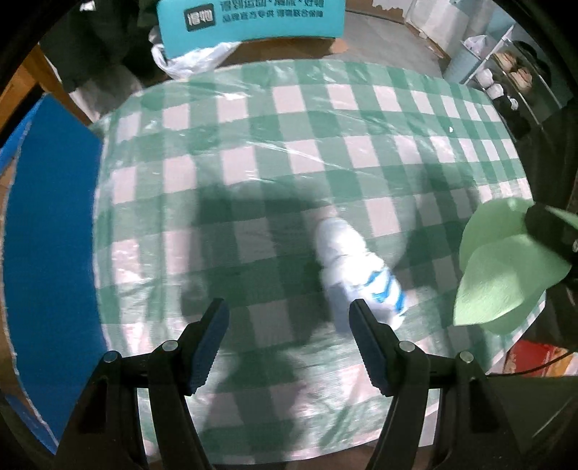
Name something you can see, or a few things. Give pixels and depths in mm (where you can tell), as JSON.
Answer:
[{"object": "green-and-white checked table", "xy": [289, 144], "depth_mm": 189}, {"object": "white plastic bag", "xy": [191, 58]}, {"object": "teal box", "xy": [252, 18]}, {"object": "blue box", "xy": [50, 253]}]

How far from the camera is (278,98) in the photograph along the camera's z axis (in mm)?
190

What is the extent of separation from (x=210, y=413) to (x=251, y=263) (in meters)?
0.136

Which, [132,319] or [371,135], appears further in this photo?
[371,135]

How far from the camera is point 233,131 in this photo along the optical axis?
18.4cm

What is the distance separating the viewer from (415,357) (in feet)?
0.209

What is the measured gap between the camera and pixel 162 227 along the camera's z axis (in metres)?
0.161

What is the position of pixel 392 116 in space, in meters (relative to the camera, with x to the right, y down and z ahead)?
(0.120, -0.145, 0.201)

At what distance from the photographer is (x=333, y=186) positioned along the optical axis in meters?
0.189

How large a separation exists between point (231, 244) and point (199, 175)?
2.67 inches

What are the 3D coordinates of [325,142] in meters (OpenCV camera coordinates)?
(0.036, -0.096, 0.193)

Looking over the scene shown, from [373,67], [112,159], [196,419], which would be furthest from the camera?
[373,67]

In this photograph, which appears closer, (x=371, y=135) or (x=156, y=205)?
(x=156, y=205)

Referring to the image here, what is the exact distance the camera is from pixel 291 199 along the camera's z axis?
0.183 metres

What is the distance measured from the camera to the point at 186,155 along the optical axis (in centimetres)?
17.4

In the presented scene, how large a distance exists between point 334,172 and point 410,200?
0.270ft

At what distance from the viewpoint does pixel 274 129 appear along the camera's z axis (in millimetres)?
188

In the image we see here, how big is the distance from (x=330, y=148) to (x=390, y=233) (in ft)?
0.319
